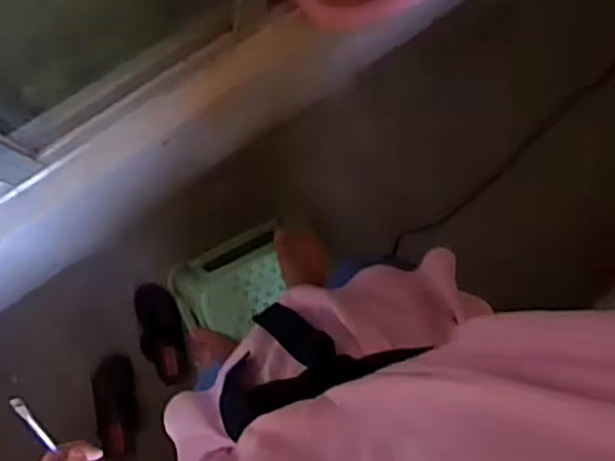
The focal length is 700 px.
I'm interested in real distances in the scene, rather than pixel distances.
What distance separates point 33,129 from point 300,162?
2.841 feet

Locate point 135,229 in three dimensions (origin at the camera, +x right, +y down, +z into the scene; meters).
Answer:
(-0.445, -0.001, 1.818)

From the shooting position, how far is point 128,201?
1.745 meters

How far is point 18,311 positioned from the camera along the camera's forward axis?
1.829 m

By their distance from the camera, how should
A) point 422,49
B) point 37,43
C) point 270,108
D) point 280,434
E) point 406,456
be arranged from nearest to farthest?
point 406,456, point 280,434, point 37,43, point 422,49, point 270,108

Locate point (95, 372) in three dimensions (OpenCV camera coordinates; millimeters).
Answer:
(-580, 389, 1923)

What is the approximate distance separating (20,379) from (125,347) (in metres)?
0.278

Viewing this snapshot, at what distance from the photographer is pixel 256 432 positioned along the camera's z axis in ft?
1.629

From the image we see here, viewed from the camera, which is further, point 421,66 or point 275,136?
point 275,136

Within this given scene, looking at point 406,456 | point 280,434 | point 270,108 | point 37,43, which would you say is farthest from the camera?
point 270,108

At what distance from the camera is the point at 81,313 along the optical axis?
6.172 feet

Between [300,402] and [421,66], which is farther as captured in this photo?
[421,66]

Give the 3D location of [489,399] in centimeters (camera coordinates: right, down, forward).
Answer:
(10.5, 9.7, 39.7)

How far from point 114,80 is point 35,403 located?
1199mm

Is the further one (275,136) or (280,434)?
(275,136)

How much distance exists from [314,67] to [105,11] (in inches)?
27.80

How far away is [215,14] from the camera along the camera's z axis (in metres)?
0.999

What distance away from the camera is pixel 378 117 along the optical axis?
1539mm

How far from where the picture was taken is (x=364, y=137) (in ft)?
5.197

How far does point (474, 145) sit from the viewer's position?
1.440 meters

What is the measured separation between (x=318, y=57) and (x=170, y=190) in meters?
0.512

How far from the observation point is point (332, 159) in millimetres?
1676

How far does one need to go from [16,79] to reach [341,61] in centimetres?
77.7
